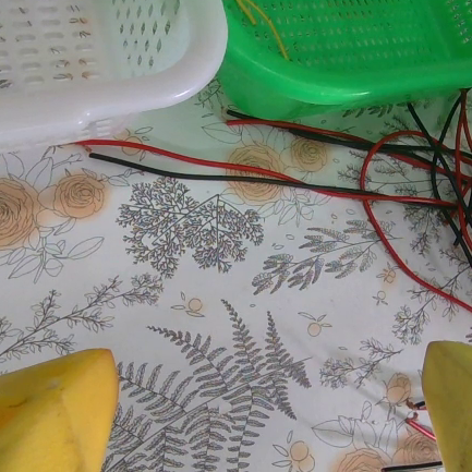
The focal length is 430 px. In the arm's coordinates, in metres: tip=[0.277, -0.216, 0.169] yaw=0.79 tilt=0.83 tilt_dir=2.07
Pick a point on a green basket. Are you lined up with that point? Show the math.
Green basket: pixel (380, 25)
Where the gripper would land if lowered straight down: (187, 361)
Offset right in the picture ≈ 0.138 m
Offset up in the picture ≈ 0.249 m
Picture right, in the arm's axes = (cos(yaw), sin(yaw)) = (cos(0.79), sin(0.79)) = (0.704, 0.710)
Picture up, in the arm's axes = (-sin(yaw), cos(yaw)) = (-0.710, 0.704)
Move = offset right × picture right + offset up × picture up = 0.138 × (0.704, 0.710) + 0.249 × (-0.710, 0.704) = (-0.080, 0.273) m
New position = tip + move = (0.277, -0.216) + (-0.080, 0.273) = (0.197, 0.057) m
Length of the move = √((-0.080)² + 0.273²) = 0.284 m
Lined up (within 0.02 m)? 0.284 ≥ 0.02, so no
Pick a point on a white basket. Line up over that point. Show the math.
White basket: pixel (38, 46)
Where the gripper would land if lowered straight down: (187, 361)
Offset right in the picture ≈ -0.099 m
Offset up in the picture ≈ 0.178 m
Picture right, in the arm's axes = (cos(yaw), sin(yaw)) = (cos(0.79), sin(0.79)) = (0.704, 0.710)
Picture up, in the arm's axes = (-sin(yaw), cos(yaw)) = (-0.710, 0.704)
Move = offset right × picture right + offset up × picture up = -0.099 × (0.704, 0.710) + 0.178 × (-0.710, 0.704) = (-0.196, 0.055) m
New position = tip + move = (0.277, -0.216) + (-0.196, 0.055) = (0.081, -0.161) m
Length of the move = √((-0.196)² + 0.055²) = 0.204 m
Lined up already (within 0.02 m)? 0.204 ≥ 0.02, so no
